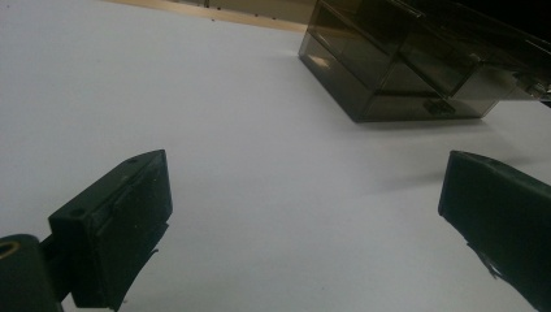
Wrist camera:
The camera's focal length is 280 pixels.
Am I right that the point at (358, 95) is closer to the camera than the point at (178, 226), or not?
Answer: no
I need to know which is nearer the camera, the point at (207, 176) or the point at (104, 83).
Answer: the point at (207, 176)
Under 100 mm from the camera, the point at (497, 295)?
Answer: no
does the point at (315, 69) exceed 690 mm in distance from the camera
Answer: no
Measure the straight-line distance from the point at (358, 95) to the point at (104, 83). A rough figure will do.
Answer: about 216 mm
